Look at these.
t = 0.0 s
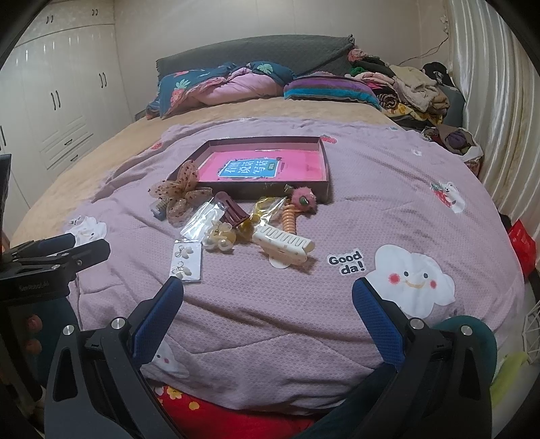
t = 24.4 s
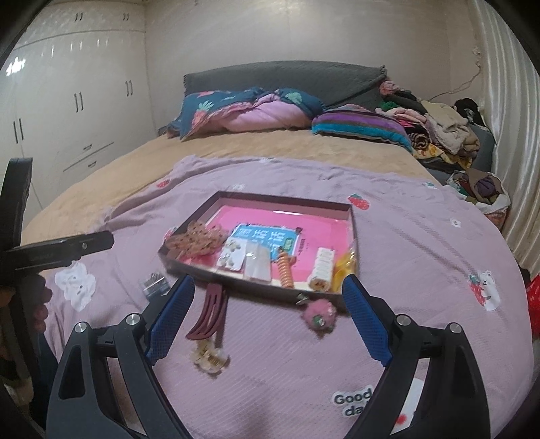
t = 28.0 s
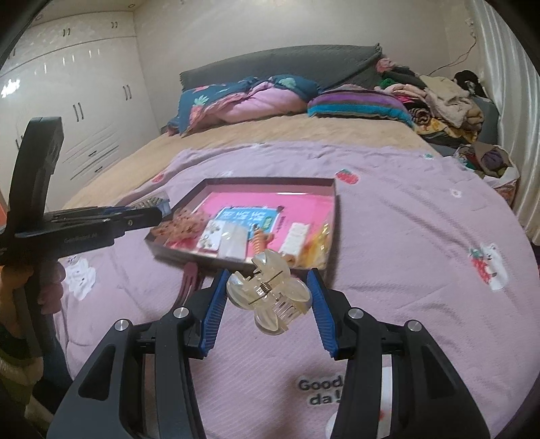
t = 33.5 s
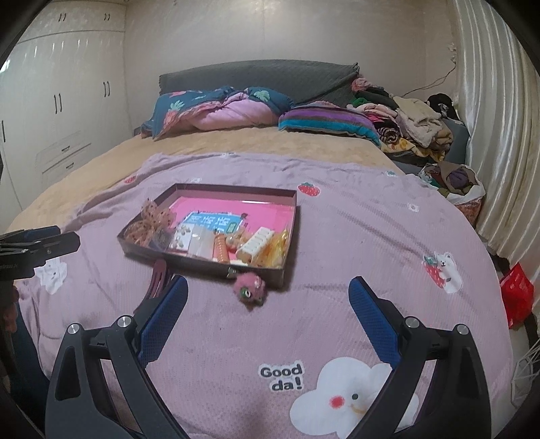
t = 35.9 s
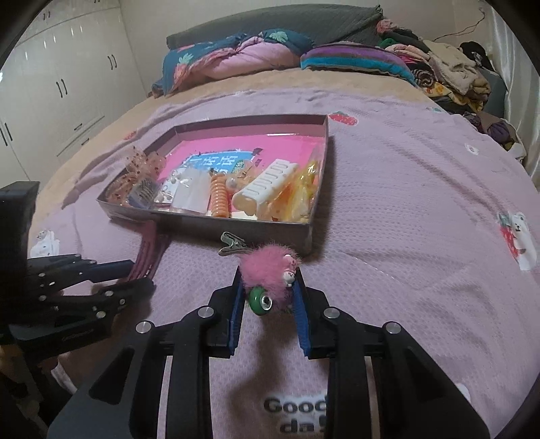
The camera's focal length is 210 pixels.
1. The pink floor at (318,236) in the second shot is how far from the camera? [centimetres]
About 37.6 cm
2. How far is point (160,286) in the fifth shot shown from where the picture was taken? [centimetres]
About 16.5 cm
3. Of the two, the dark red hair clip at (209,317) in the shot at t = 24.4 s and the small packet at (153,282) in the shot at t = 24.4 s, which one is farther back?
The small packet
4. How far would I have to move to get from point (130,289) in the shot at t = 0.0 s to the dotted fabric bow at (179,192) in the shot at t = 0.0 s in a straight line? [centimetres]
About 17.8 cm
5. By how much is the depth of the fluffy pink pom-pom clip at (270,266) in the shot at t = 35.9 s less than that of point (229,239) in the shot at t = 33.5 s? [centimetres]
22.5 cm
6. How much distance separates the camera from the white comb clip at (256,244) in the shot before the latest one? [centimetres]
About 29.3 cm
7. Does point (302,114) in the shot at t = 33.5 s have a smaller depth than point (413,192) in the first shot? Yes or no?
No
